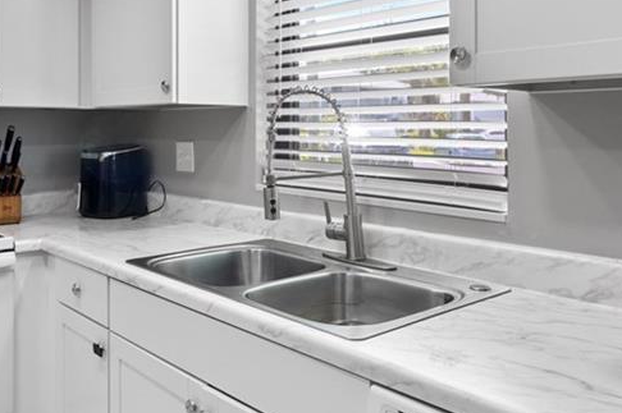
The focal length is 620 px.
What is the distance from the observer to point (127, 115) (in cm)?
284

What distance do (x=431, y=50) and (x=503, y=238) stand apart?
545 mm

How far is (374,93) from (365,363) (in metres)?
1.06

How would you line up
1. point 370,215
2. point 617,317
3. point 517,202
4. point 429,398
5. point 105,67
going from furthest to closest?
point 105,67 > point 370,215 > point 517,202 > point 617,317 > point 429,398

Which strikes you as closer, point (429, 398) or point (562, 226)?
point (429, 398)

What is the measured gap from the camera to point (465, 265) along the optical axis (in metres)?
1.68

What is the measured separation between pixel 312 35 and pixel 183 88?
1.53 feet

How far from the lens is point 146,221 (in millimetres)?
2454

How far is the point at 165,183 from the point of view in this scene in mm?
2644

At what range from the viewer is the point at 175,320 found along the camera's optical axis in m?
1.46

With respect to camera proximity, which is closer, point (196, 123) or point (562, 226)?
point (562, 226)

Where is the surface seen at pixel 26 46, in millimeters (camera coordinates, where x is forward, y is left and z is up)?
(2263, 1120, 629)

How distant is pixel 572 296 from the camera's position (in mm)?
1498

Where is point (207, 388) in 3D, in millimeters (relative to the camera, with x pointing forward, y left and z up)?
(1392, 235, -401)

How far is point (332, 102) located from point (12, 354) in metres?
1.32

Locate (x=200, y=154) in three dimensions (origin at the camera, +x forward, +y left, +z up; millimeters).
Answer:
(2468, 456, 215)

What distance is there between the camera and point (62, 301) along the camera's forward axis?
195 cm

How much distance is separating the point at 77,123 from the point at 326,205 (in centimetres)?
153

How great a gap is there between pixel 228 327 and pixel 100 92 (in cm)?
143

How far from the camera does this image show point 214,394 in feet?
4.50

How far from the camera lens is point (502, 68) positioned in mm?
1214

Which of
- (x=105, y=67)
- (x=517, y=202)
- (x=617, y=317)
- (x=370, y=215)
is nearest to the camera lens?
(x=617, y=317)

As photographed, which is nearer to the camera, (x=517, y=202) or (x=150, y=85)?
(x=517, y=202)
